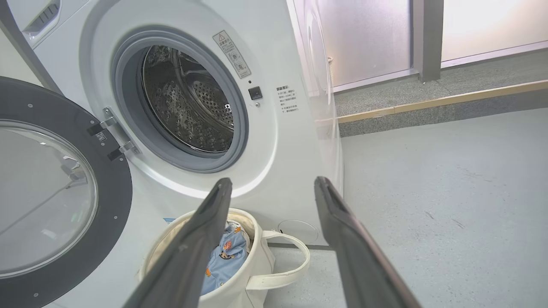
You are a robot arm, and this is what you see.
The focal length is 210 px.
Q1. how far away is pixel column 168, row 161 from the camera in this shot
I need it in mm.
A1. Close to 571 millimetres.

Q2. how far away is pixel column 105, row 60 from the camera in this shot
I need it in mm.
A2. Close to 443 millimetres.

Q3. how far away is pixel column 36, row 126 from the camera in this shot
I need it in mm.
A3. Close to 398 millimetres.

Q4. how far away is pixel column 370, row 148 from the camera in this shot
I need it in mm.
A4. Close to 938 millimetres.

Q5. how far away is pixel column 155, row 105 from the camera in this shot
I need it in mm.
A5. Close to 588 millimetres.

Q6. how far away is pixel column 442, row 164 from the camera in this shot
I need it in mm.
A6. Close to 730 millimetres.

